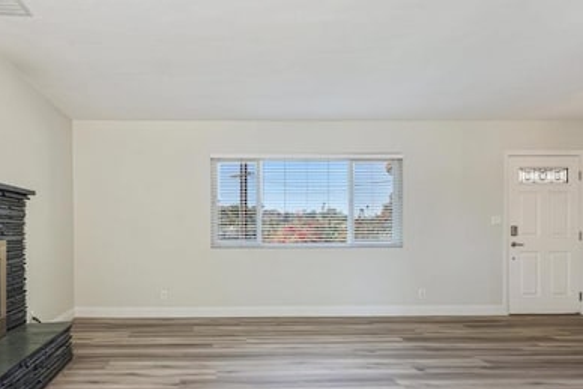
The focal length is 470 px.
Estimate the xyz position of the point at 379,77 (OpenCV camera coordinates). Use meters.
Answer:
(0.76, -1.04, 4.50)

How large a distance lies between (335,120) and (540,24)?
2882 millimetres

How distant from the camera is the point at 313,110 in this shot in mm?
5618

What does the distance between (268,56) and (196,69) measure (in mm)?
664

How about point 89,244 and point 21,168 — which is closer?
point 21,168

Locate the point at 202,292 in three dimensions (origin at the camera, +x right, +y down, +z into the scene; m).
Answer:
(-1.15, 1.25, 5.83)

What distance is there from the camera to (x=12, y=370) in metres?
2.46

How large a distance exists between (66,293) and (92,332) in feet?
2.57

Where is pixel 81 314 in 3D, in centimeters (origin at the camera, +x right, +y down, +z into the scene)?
(-266, 152, 555)

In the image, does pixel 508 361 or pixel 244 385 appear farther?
pixel 508 361

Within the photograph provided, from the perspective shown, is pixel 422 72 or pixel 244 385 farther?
pixel 422 72

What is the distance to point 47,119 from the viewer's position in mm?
4772

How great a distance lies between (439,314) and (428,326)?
80cm

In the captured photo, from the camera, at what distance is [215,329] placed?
5.07 metres

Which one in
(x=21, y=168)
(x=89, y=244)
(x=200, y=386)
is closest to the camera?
(x=200, y=386)

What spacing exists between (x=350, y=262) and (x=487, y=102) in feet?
7.74

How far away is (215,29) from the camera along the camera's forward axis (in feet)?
10.7

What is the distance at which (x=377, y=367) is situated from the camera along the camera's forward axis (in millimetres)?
3817

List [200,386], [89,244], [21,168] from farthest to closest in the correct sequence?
[89,244]
[21,168]
[200,386]

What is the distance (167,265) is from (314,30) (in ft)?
11.7

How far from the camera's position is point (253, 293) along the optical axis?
5930 mm

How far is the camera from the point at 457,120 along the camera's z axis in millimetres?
6485

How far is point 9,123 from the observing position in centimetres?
378
